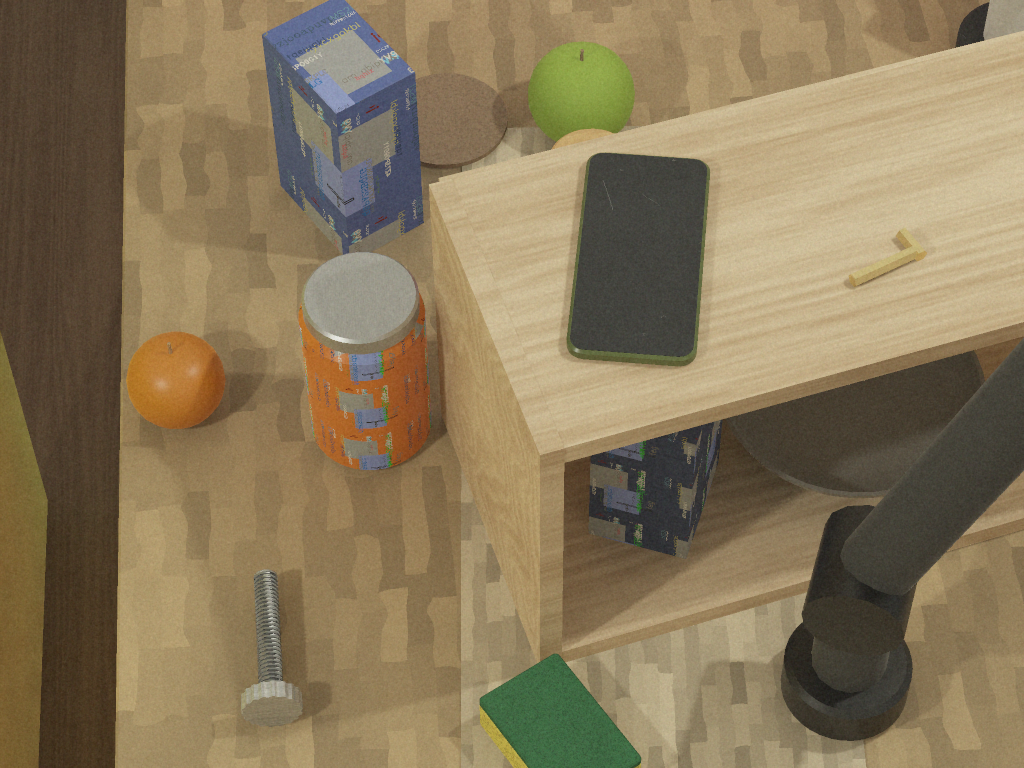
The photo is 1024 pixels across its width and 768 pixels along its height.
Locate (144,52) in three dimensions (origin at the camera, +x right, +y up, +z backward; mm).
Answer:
(-283, 255, -1941)

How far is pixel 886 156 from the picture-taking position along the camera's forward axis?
155.0 cm

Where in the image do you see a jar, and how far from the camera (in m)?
[366,360], 1.603 m

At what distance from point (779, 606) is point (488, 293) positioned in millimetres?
310

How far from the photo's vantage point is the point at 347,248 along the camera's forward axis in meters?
1.80

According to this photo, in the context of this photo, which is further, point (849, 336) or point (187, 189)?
point (187, 189)

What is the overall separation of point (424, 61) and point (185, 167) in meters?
0.20

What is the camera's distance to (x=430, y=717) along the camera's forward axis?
1590 mm

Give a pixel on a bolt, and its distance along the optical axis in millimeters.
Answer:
(271, 688), 1560 millimeters

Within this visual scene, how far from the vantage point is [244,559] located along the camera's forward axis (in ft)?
5.45

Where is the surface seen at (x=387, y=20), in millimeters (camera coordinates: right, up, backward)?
(-97, 282, -1959)

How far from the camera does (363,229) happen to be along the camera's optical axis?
1794 mm

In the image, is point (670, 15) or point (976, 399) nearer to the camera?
point (976, 399)

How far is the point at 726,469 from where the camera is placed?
5.519 ft

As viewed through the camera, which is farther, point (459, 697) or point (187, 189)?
point (187, 189)

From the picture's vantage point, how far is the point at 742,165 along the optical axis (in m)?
1.55

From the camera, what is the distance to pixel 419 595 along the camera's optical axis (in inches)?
64.74

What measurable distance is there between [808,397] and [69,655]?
47.60 inches

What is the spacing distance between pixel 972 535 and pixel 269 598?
460mm
